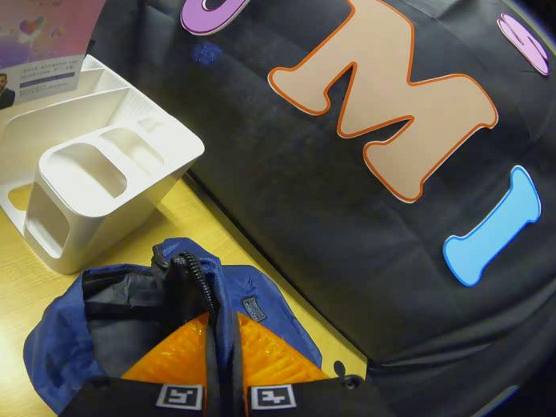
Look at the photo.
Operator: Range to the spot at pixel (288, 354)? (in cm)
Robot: 9.6
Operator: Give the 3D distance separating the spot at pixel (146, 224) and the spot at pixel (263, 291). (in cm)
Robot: 25.3
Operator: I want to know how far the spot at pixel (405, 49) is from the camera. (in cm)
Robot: 31.9
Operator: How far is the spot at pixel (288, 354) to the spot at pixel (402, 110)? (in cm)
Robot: 44.1
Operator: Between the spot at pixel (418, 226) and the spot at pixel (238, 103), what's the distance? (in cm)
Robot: 46.1
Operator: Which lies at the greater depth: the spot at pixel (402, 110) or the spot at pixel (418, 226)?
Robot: spot at pixel (418, 226)
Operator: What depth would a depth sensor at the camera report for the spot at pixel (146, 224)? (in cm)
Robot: 42.6
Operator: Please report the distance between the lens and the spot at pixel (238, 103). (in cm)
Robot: 48.6
